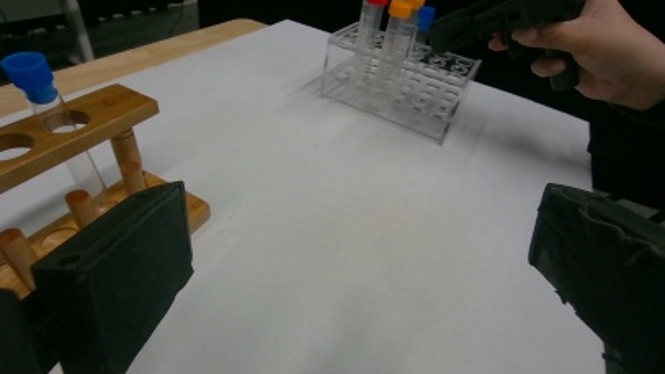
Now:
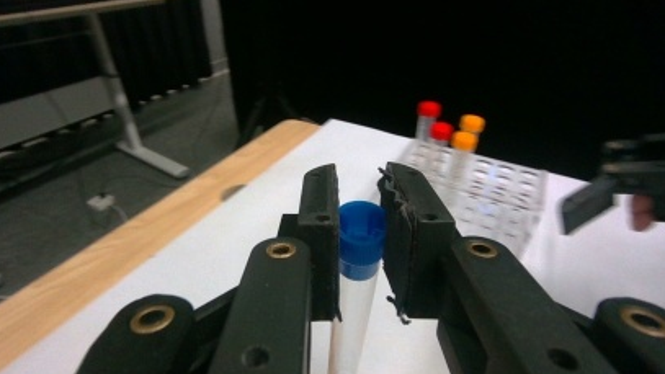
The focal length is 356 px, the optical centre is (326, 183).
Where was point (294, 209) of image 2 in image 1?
[224, 81]
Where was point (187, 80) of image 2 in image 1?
[155, 3]
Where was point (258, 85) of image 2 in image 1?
[227, 8]
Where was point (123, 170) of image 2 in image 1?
hidden
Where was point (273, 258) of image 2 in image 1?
on the gripper
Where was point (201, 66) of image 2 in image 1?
out of view
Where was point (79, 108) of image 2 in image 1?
[21, 6]
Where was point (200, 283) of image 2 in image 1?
hidden
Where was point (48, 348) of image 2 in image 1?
out of view
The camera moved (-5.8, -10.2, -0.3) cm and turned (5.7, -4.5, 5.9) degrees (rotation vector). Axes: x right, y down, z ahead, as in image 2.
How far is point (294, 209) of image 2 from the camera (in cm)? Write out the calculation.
In image 1: (224, 81)
Lens distortion: small
With the camera's turn undone = (224, 81) rotated by (-5.7, 4.5, -5.9) degrees = (248, 129)
Parallax in y = 129 − 209 = -80 px
Pixels from centre = 129 − 183 = -54 px
Depth = (focal length × move down − pixels from centre × move ahead) ÷ parallax = (356 × (-10.2) − (-54) × (-0.3)) ÷ (-80) = (-3631.2 − 16.2) ÷ (-80) = -3647.4 ÷ (-80) = 45.6 cm
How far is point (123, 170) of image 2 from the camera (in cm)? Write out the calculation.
In image 1: hidden, so can't triangulate
Estimated depth ≈ 161.6 cm
